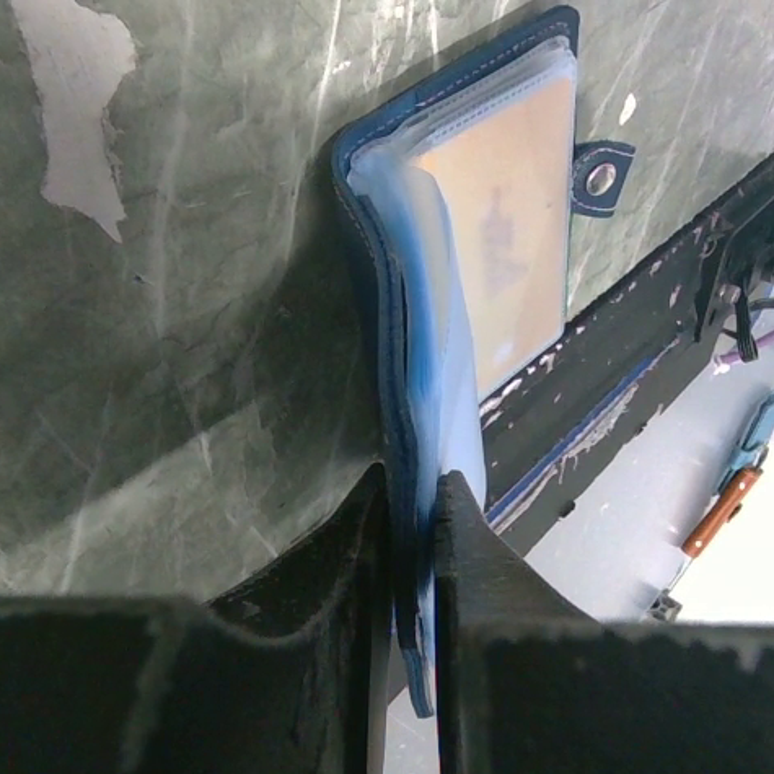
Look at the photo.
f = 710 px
Is the card holder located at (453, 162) still farther away than 5 cm along the line the tool tip is pointing? True or false? -> true
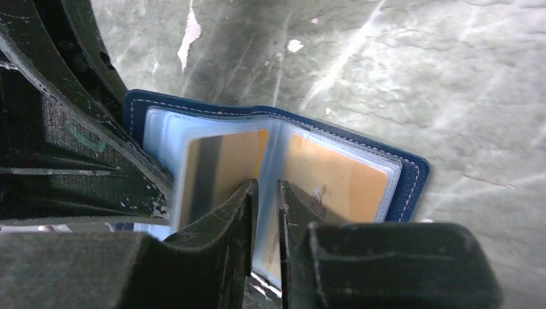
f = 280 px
Is the dark blue cover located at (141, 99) still farther away than 2 cm along the line the tool tip is pointing? True or false? -> false
